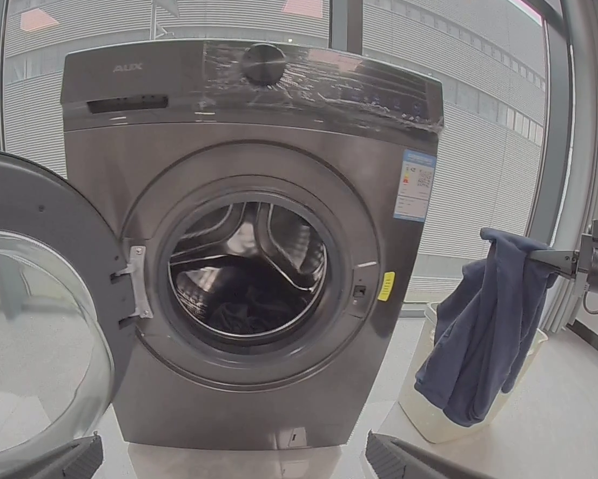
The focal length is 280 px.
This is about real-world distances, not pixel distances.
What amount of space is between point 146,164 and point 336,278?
13.85 inches

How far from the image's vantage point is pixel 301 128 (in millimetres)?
403

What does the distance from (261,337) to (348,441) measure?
16.85 inches

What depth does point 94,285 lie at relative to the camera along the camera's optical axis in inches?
12.10

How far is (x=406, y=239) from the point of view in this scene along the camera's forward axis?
0.492m

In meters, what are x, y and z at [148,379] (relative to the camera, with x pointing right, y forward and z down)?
(-0.288, 0.450, 0.271)

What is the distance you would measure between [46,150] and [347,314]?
1.305m

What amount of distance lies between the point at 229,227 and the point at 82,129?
0.419 m

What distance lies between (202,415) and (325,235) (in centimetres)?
45.3

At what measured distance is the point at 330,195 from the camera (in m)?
0.451

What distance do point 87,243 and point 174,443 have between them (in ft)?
1.760

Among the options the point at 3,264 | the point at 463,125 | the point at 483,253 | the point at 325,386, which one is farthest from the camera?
the point at 483,253

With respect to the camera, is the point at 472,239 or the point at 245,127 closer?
the point at 245,127

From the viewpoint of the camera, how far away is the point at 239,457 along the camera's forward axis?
548 mm

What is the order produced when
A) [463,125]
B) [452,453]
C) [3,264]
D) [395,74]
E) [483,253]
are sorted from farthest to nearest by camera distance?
[483,253] > [463,125] > [452,453] > [395,74] > [3,264]

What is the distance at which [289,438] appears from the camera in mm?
575

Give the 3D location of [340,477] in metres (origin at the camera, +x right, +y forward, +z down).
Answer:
(0.135, 0.543, 0.566)

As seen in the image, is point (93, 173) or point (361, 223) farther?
point (361, 223)

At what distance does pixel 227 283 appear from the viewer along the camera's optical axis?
72.4cm

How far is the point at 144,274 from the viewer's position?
40.9cm

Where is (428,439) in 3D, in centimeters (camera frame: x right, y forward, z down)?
(41.9, 68.8, 55.9)

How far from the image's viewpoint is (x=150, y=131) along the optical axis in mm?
354

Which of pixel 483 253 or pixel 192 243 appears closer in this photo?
pixel 192 243
